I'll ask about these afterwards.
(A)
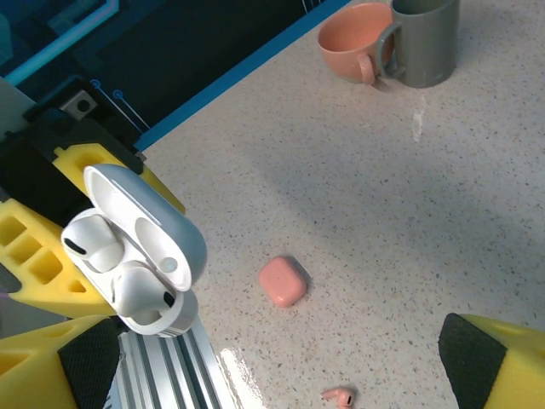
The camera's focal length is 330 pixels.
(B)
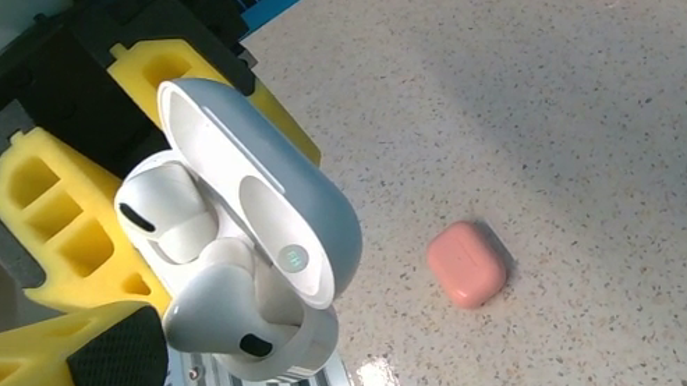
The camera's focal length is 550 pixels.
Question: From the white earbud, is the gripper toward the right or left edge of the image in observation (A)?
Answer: right

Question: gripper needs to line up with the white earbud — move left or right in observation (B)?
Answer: left

